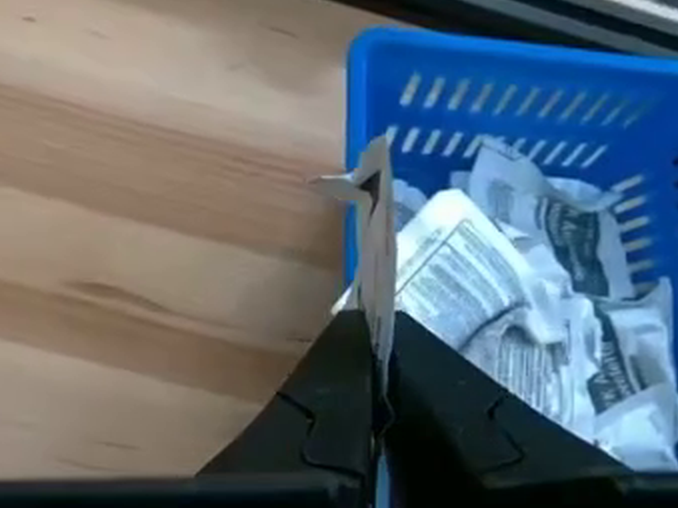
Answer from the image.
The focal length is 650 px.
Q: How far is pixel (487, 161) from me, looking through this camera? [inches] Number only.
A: 7.7
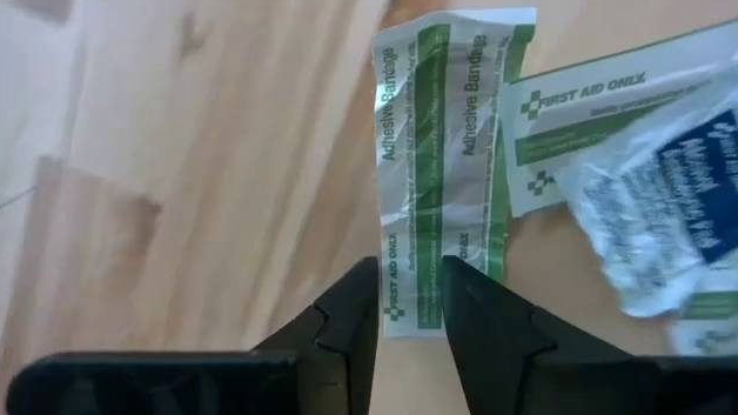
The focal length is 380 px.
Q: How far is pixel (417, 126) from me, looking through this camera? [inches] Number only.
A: 3.7
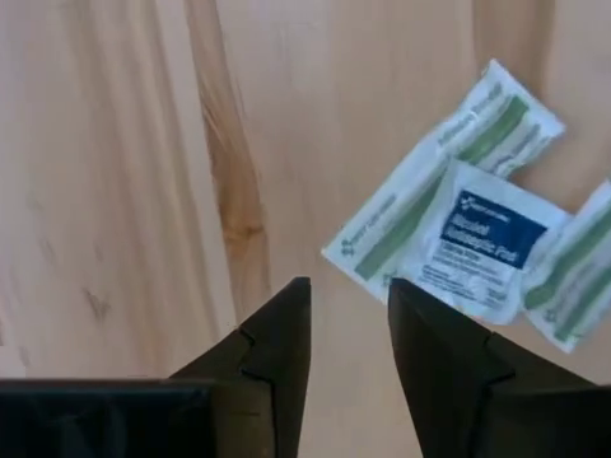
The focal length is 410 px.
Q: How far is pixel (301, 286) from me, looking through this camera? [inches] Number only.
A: 4.0
